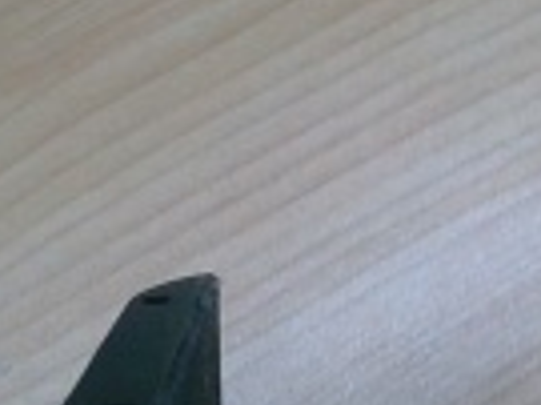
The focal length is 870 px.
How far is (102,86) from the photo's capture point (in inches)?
7.21

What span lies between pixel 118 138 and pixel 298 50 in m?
0.043

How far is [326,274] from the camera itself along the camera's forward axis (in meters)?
0.153

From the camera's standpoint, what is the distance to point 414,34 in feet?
0.621

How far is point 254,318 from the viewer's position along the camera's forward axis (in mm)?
148

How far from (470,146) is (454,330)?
0.136 ft

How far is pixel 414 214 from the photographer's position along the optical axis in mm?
160

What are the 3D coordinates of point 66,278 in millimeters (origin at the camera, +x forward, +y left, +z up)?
(155, 36, -14)

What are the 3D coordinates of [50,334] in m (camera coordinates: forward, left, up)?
(0.147, 0.037, -0.023)

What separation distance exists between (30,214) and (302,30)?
0.070m

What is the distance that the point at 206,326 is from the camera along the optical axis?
93 millimetres

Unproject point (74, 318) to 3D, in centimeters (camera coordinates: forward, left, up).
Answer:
(14.9, 3.3, -2.0)

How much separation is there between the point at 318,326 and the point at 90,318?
0.039 meters

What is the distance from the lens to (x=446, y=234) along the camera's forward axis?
157mm

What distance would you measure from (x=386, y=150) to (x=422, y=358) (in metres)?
0.046

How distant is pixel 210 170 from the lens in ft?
0.552

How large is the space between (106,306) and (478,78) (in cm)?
8.8

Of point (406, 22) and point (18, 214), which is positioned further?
point (406, 22)

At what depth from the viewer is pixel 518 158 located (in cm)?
16.7
